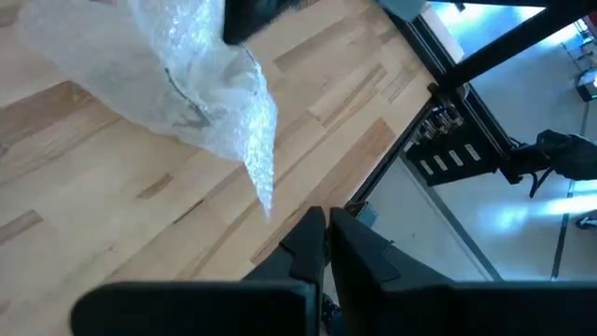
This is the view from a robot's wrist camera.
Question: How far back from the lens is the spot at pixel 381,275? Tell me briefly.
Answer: Around 0.061 m.

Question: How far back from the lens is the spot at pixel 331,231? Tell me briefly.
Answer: Looks like 0.091 m.

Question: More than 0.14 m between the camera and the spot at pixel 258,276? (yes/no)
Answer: no

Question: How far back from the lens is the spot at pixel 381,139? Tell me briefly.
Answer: Around 0.510 m.

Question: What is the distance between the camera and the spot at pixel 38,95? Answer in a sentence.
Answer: The depth is 0.289 m.

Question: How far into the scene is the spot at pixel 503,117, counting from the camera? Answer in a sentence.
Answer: It's about 2.282 m away.

